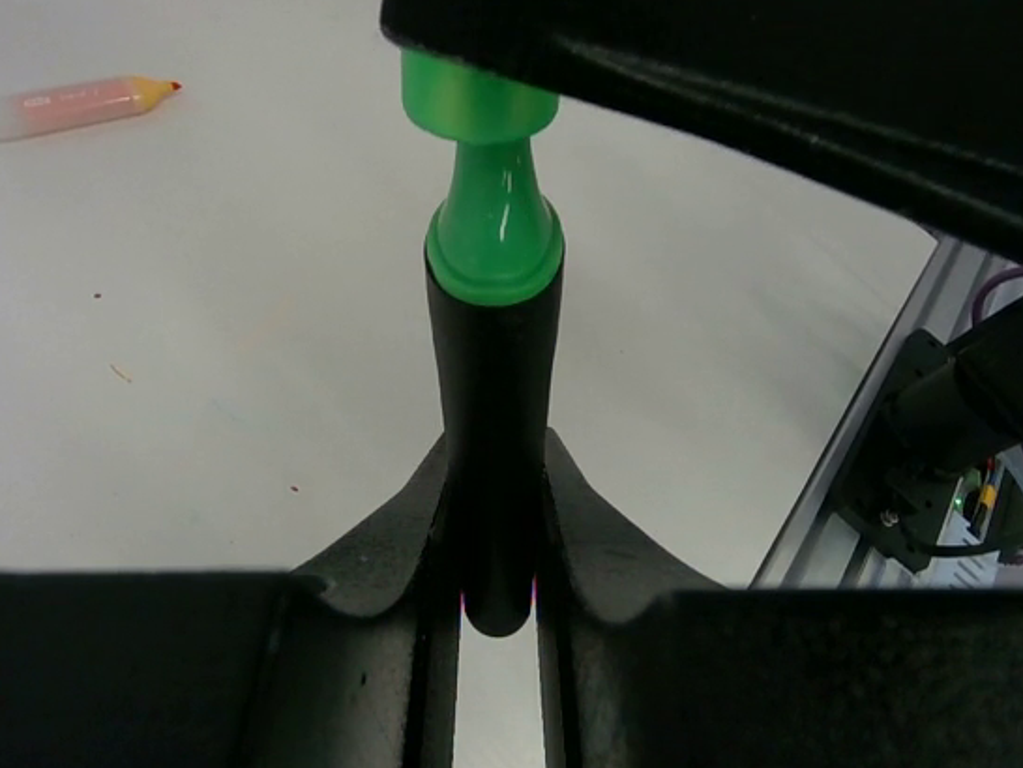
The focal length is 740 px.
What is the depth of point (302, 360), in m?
0.38
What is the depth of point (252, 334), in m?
0.38
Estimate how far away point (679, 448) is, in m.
0.43
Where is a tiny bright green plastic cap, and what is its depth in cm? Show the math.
Position in the image: (458, 102)
Endpoints: (404, 87), (544, 128)
Apparent size = sqrt((544 - 404)**2 + (128 - 87)**2) = 146 px
Actual size ~ 1.4 cm
Depth = focal length * actual size / apparent size = 740 * 1.4 / 146 = 7.1 cm
